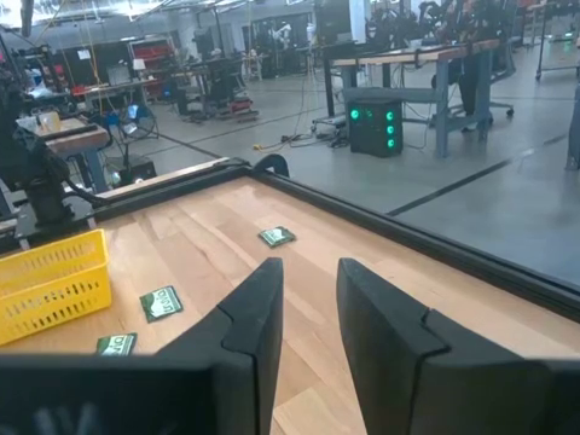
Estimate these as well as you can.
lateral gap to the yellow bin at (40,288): left by 25 cm
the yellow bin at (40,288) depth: 39 cm
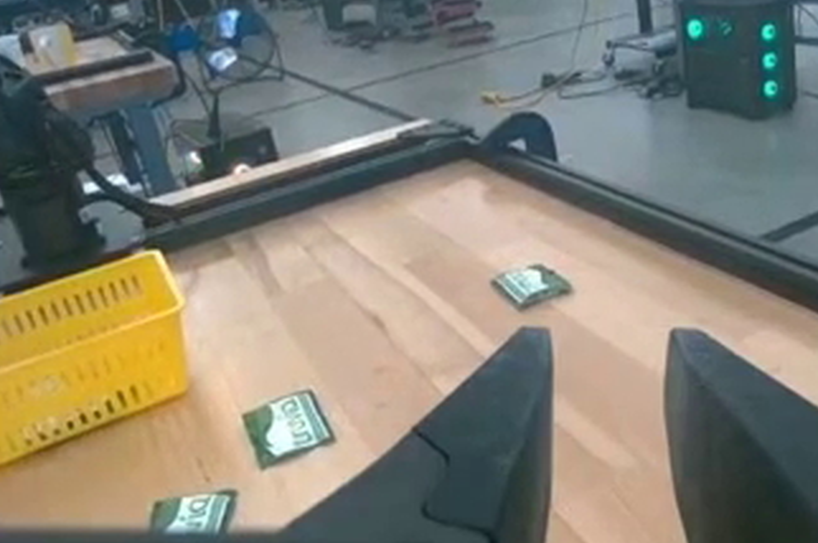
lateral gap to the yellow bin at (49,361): left by 26 cm
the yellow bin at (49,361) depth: 42 cm
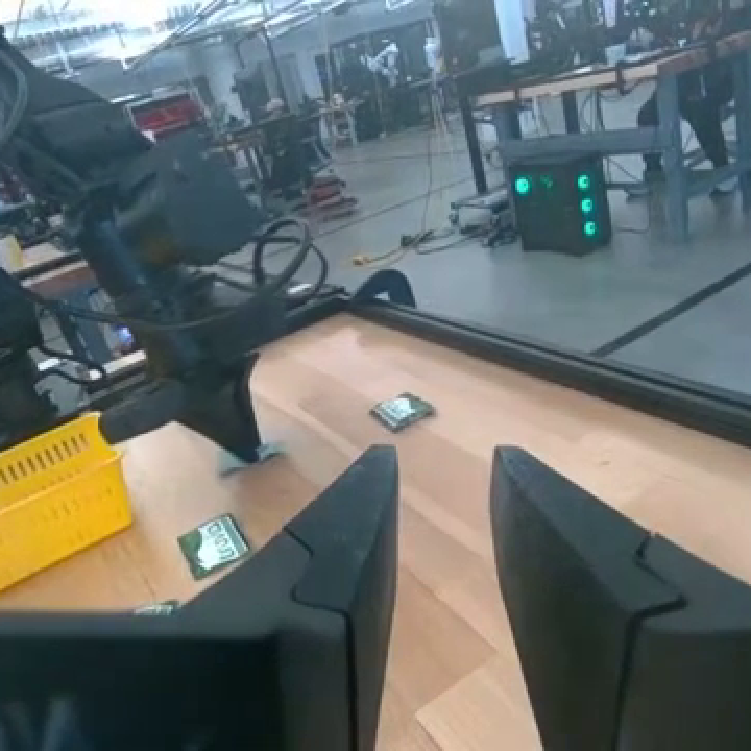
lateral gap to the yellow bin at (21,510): left by 24 cm
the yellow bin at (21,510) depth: 43 cm
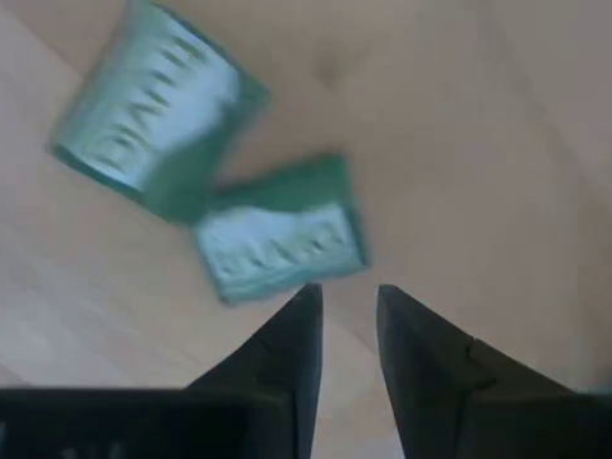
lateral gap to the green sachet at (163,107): left by 5 cm
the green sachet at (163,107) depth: 11 cm
